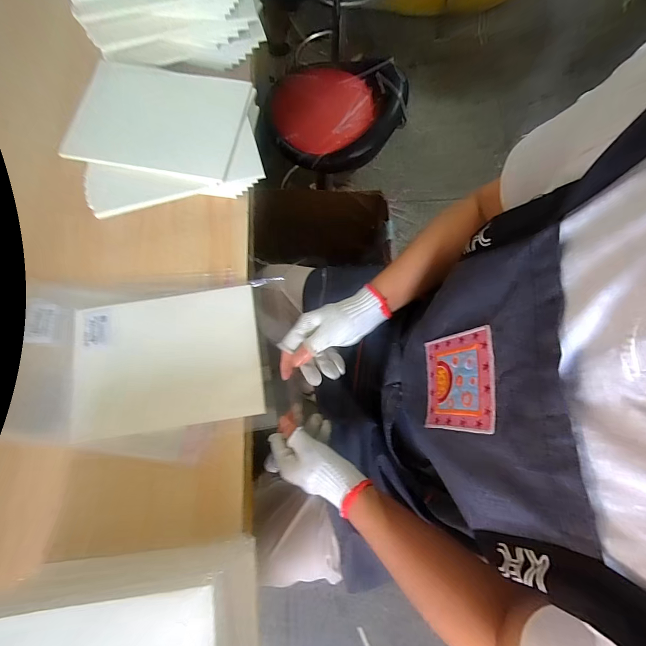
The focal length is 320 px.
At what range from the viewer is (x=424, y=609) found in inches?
12.00

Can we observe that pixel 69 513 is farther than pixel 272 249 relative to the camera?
No

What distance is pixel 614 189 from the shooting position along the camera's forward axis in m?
0.183

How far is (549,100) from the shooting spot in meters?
1.443

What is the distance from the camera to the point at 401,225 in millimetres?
1440

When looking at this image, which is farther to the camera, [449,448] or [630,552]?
[449,448]

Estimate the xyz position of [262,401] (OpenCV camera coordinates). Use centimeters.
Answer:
(-8.5, 11.0, 45.2)

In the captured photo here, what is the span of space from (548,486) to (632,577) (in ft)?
0.152

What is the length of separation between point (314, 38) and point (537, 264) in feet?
5.140

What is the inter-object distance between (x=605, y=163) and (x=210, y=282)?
1.475 ft

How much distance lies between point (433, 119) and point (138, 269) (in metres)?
1.567

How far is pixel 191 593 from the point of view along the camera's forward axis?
0.255 metres

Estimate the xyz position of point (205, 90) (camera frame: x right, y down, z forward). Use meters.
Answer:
(-0.193, -0.381, 0.528)

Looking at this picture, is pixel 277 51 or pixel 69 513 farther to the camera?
pixel 277 51

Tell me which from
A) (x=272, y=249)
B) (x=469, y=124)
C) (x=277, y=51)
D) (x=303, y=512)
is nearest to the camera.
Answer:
(x=303, y=512)

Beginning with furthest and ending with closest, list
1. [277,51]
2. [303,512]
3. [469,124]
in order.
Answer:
[469,124]
[277,51]
[303,512]

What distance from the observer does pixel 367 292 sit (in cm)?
40.0

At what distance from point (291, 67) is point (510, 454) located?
176.8cm

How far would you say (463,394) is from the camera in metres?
0.262

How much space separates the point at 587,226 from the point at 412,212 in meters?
1.351

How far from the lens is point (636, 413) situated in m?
0.155

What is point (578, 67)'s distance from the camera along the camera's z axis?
1.497 meters

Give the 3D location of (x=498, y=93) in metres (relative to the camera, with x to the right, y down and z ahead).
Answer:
(0.852, -1.116, 1.565)
